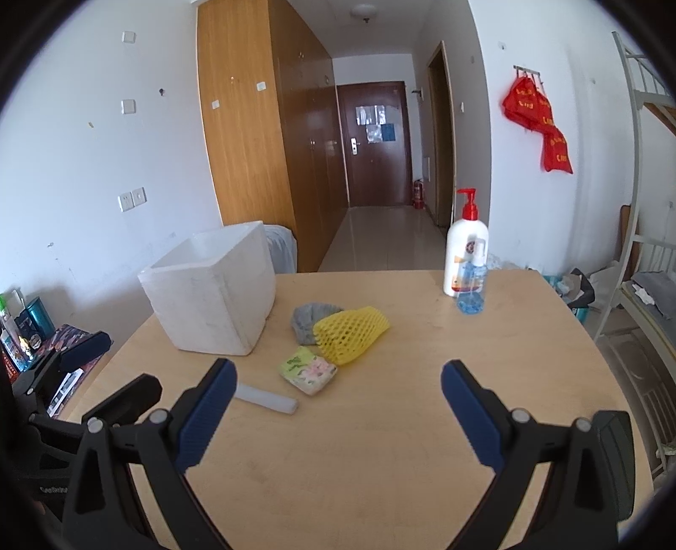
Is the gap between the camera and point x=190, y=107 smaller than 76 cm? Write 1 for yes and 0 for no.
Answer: 0
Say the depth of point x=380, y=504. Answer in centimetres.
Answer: 16.8 cm
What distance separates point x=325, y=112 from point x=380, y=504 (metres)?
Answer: 3.196 m
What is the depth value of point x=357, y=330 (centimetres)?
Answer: 34.7 cm
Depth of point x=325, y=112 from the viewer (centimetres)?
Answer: 258.0 cm
